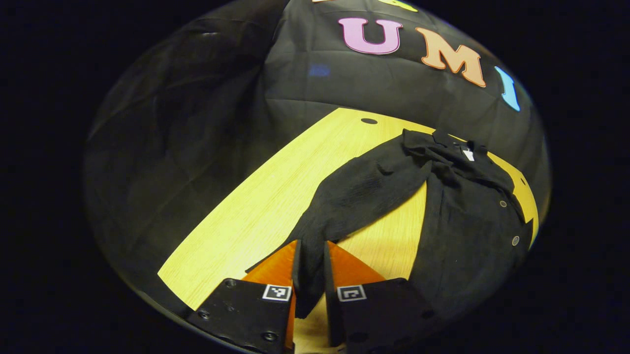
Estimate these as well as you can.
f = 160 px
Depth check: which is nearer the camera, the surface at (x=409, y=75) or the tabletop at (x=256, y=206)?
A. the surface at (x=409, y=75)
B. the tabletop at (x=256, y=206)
B
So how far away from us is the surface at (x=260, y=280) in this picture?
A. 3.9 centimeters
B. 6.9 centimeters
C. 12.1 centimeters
B
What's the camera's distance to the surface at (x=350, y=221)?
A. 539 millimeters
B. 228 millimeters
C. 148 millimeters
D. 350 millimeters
C
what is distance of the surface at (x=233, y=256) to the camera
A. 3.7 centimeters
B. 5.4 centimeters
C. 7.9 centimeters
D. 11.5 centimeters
D
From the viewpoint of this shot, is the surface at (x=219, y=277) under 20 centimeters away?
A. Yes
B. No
A
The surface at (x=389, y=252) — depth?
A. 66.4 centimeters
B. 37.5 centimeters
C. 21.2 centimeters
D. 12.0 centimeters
D
